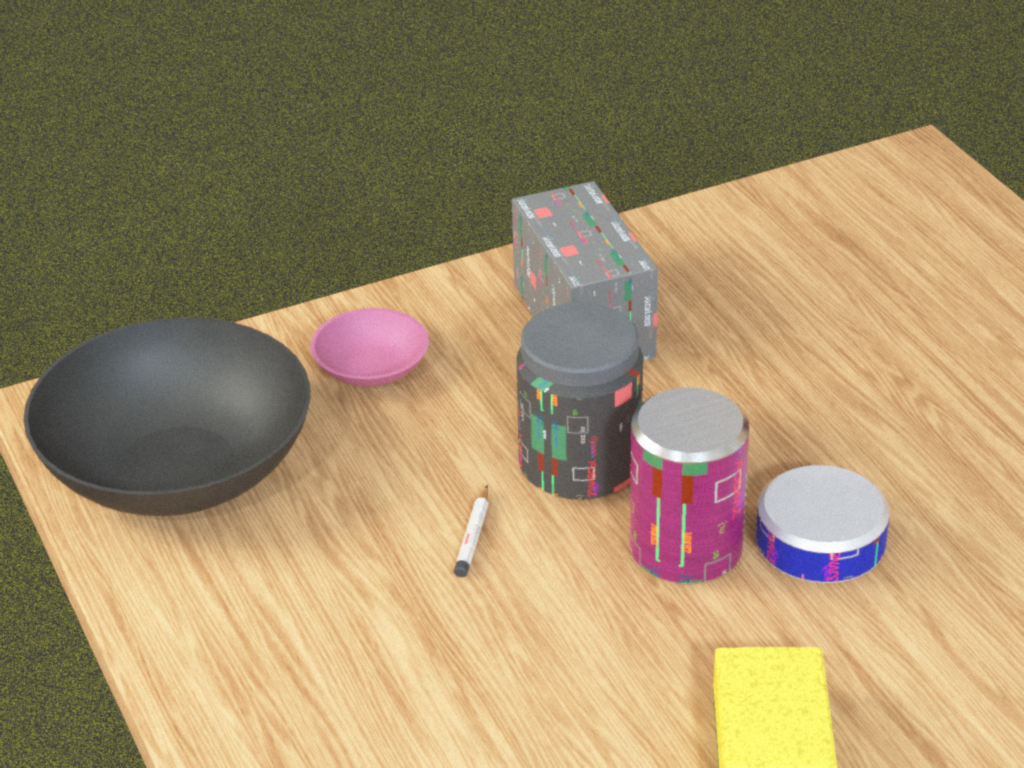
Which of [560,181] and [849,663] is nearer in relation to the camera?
[849,663]

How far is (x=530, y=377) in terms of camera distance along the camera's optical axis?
1.476 metres

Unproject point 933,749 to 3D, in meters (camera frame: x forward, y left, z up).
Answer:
(1.336, -0.250, -0.217)

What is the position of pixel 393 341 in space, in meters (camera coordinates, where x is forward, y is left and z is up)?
(1.657, 0.087, 0.031)

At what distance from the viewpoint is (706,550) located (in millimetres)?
1432

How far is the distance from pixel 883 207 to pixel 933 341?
180 millimetres

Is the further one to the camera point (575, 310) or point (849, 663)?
point (575, 310)

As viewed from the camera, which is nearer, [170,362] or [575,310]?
[575,310]

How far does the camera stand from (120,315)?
2.863 metres

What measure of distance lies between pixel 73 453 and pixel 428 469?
244mm

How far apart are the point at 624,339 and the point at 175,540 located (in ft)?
1.073

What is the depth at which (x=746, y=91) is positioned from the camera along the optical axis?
3270 millimetres

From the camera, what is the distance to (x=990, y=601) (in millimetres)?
1435

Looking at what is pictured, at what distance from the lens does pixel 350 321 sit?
1.659m

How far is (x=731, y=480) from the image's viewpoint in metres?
1.407

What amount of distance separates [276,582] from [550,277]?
1.040 feet

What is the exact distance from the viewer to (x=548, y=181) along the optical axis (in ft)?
10.139
